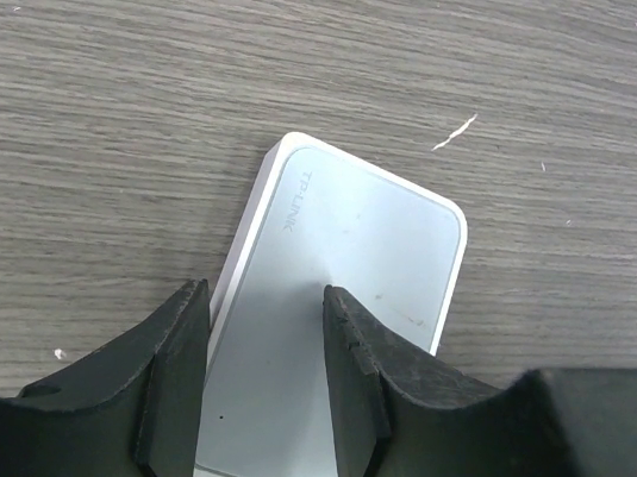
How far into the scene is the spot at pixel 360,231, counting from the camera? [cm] 15.8
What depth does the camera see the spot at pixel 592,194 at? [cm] 22.1
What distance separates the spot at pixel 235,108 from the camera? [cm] 17.0
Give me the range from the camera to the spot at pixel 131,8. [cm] 16.1
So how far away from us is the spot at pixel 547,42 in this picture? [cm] 22.0
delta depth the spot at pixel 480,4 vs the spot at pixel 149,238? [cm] 5.3
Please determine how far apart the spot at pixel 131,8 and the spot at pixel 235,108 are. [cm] 4.6
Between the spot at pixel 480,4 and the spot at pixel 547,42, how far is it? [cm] 3.4
